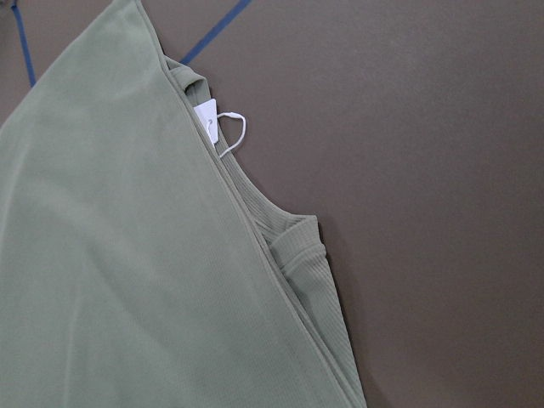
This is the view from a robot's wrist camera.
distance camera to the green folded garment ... 12.1 inches.
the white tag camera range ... 12.2 inches.
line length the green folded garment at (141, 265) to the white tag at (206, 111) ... 5.2 inches.
